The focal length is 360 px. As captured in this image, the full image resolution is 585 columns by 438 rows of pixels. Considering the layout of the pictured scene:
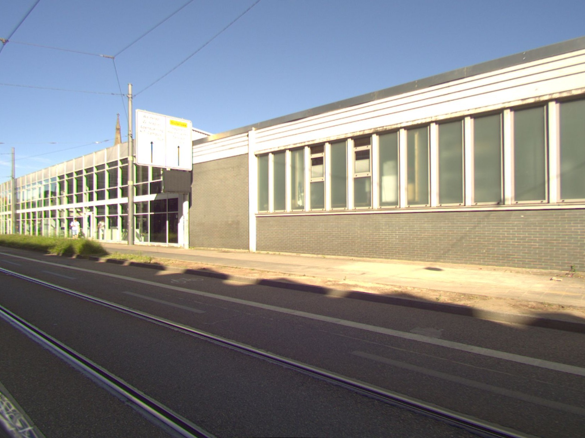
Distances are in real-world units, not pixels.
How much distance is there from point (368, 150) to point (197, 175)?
10.4 metres

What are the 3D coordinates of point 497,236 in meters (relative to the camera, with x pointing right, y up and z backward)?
(5.83, -0.48, -10.50)

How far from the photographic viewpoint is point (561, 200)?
963 cm

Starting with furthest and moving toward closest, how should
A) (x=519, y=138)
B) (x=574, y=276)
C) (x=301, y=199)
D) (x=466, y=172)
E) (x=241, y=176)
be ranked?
(x=241, y=176)
(x=301, y=199)
(x=466, y=172)
(x=519, y=138)
(x=574, y=276)

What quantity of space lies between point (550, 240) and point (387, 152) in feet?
17.7

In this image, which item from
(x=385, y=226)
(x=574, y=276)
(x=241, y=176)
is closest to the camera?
(x=574, y=276)

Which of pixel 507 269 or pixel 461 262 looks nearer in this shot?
pixel 507 269

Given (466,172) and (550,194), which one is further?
(466,172)

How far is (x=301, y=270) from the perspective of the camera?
1130cm

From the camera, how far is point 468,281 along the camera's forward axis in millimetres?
8857

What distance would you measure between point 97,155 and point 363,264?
81.6ft

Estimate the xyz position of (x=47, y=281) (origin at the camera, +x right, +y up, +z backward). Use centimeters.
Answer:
(-672, -168, -987)

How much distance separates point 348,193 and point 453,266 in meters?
4.36

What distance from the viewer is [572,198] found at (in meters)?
9.50

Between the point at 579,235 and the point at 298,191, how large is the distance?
9345mm

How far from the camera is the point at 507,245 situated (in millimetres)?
10333

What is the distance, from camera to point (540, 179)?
9938 mm

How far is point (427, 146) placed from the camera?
11.9m

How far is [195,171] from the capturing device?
786 inches

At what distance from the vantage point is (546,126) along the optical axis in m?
9.81

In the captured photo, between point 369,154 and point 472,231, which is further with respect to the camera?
point 369,154

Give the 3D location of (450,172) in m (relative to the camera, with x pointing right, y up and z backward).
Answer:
(4.90, 1.40, -11.42)

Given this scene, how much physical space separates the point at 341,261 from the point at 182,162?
10466mm
